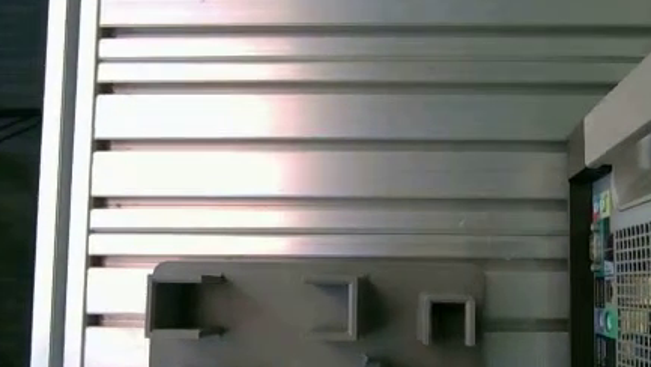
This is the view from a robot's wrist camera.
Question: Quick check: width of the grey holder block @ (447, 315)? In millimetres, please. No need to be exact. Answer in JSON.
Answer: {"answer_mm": 33}

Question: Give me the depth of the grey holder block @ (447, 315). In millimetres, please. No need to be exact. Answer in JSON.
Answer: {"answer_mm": 376}

